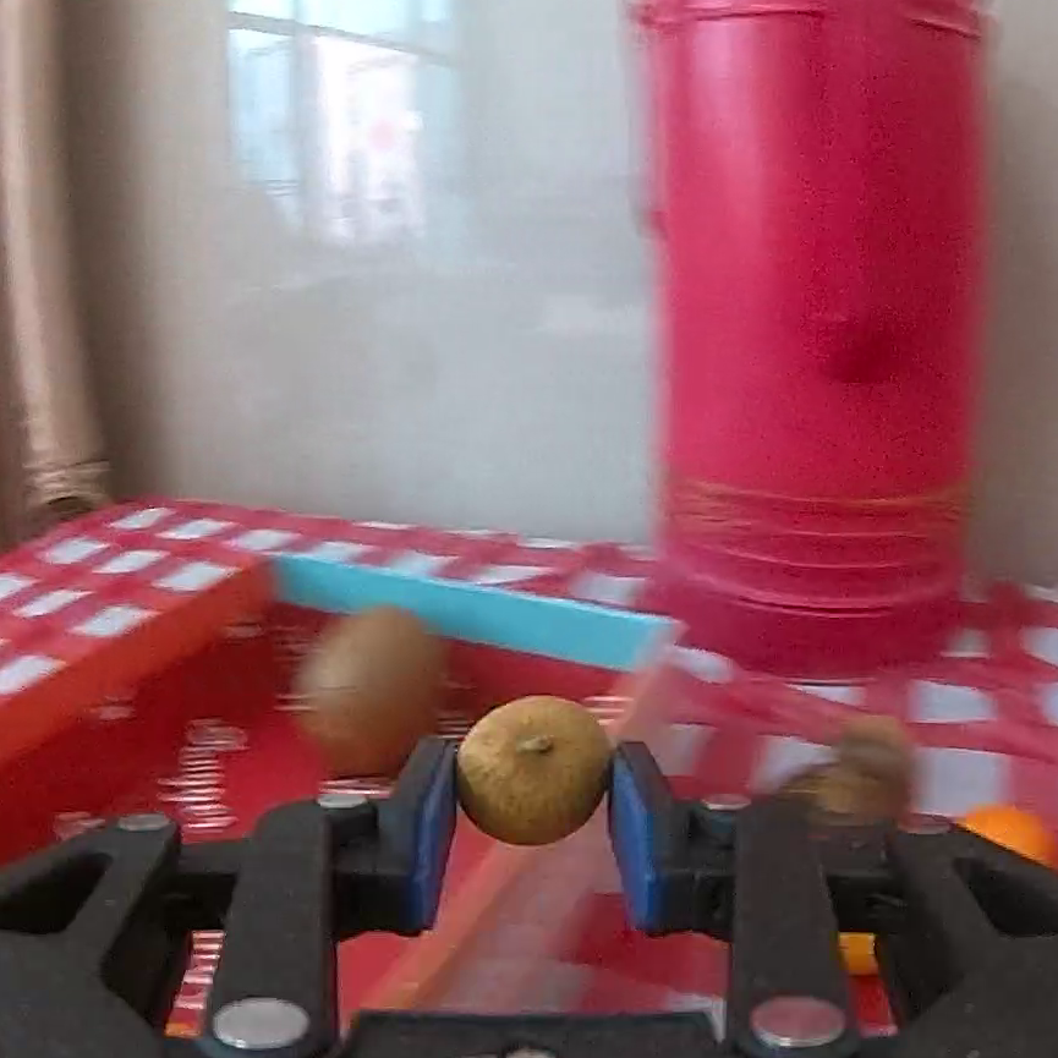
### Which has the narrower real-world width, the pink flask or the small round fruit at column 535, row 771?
small round fruit

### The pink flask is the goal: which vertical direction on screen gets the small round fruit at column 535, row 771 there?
up

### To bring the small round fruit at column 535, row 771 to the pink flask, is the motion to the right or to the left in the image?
right

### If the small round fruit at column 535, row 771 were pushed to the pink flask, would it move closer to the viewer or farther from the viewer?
farther

